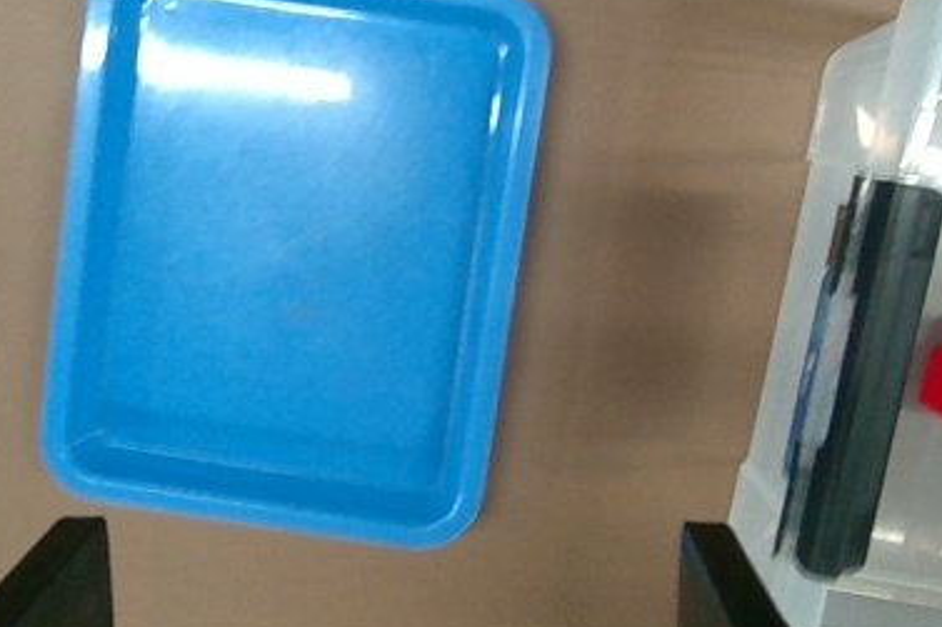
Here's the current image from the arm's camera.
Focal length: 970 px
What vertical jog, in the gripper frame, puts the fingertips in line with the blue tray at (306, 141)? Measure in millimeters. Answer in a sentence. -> The up/down offset of the blue tray from the tool axis, in the gripper's frame, is 68 millimetres up.
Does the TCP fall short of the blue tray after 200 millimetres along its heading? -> yes
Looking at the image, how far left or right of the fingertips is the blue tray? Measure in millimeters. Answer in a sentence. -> Centering the tool tip on the blue tray calls for a sideways translation of 79 millimetres left.
